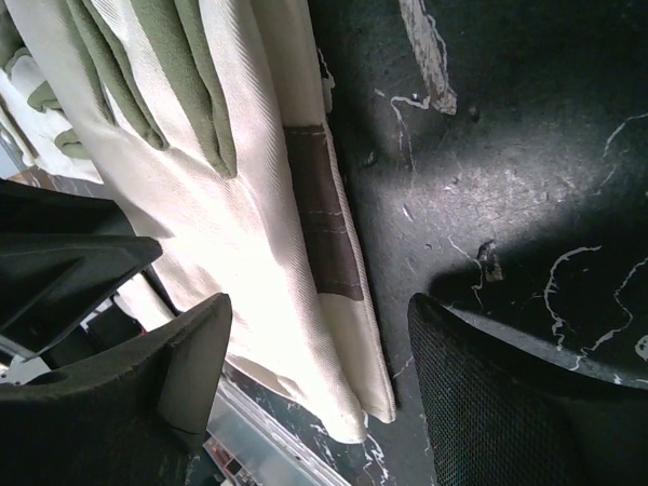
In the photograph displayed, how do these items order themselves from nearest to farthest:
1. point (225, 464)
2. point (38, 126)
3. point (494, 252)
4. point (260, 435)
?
point (494, 252)
point (38, 126)
point (260, 435)
point (225, 464)

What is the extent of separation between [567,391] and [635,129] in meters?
0.05

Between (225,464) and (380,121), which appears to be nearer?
(380,121)

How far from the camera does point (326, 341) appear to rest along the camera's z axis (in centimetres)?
17.2

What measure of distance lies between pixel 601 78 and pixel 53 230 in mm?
250

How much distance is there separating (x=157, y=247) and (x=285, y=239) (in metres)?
0.11

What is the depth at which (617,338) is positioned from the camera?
0.11m

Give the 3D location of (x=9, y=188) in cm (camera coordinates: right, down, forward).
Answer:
(-16.1, -2.8, 21.6)

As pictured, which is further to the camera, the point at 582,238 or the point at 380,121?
the point at 380,121

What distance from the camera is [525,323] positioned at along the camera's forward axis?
4.96 inches

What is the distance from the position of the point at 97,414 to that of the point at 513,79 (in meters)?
0.10

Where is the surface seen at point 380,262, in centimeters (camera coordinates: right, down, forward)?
(2.1, 0.7, 15.9)

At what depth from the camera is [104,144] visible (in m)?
0.19

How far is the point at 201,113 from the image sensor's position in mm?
133

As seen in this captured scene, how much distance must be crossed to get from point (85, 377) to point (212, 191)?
9.5cm

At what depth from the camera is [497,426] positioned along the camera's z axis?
0.07 meters

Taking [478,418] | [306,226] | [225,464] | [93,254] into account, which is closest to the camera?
[478,418]

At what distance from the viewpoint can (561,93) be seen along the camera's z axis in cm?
8.4

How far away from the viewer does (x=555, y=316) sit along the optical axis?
0.383 ft

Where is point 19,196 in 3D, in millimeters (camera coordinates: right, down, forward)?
(-155, -24, 215)

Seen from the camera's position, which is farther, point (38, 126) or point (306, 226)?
point (38, 126)

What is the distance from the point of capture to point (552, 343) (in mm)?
123
